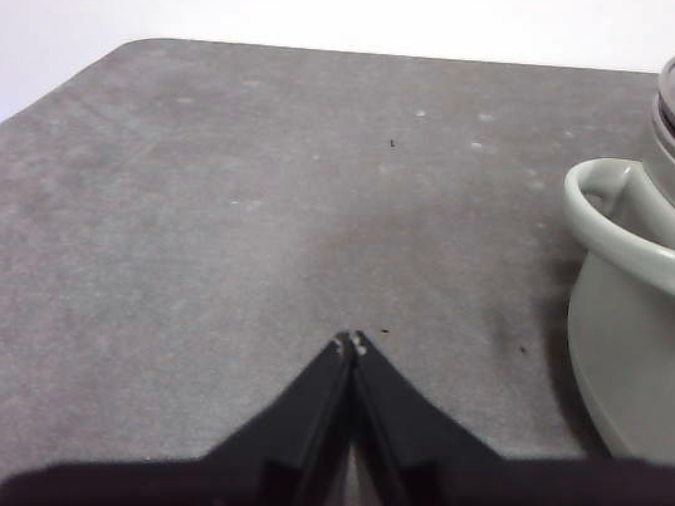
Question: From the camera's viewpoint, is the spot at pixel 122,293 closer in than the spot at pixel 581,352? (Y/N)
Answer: N

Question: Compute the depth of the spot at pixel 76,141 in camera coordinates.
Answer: The camera is separated from the spot at pixel 76,141 by 48.5 centimeters.

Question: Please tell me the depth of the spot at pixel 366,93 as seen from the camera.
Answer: The spot at pixel 366,93 has a depth from the camera of 61.0 centimeters.

